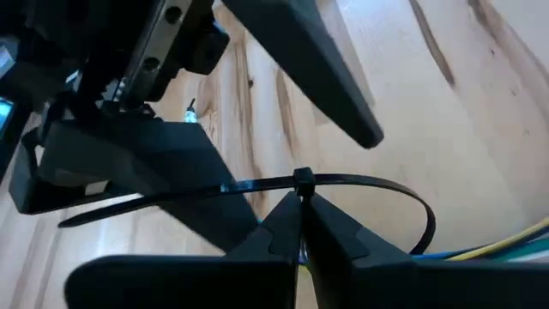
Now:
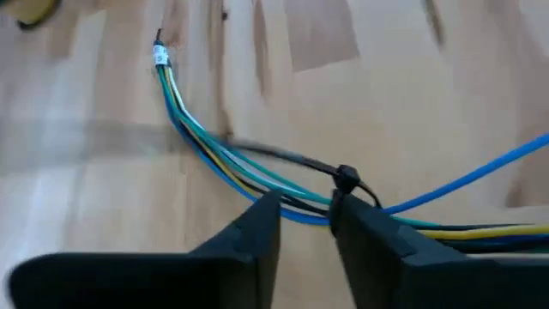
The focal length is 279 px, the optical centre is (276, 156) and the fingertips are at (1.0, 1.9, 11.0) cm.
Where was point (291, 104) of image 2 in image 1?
[317, 155]
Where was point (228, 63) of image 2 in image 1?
[257, 123]
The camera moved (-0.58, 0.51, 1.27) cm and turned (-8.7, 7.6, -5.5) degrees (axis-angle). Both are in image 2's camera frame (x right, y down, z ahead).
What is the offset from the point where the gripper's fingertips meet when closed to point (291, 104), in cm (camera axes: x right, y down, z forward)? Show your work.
In image 1: (317, 155)
Lens distortion: small
With the camera's turn undone = (317, 155) rotated by (8.7, -7.6, 5.5) degrees = (282, 115)
Shift in y = 115 - 104 = 11 px
Pixels from centre = 115 - 156 = -41 px
Depth = (focal length * move down - pixels from centre * move ahead) / shift = (279 * 0.51 - (-41) * 1.27) / 11 = (142.29 - (-52.07)) / 11 = 194.36 / 11 = 17.7 cm
Right of the camera = (x - centre x) * depth / focal length = (291 - 276) * 17.7 / 279 = 1.0 cm
Down from the camera = (y - centre y) * depth / focal length = (104 - 156) * 17.7 / 279 = -3.3 cm
Offset = (right, down, depth) - fingertips = (1.0, -3.3, 17.7) - (1.0, 1.9, 11.0) = (0.0, -5.2, 6.7) cm
Between the fingers? no
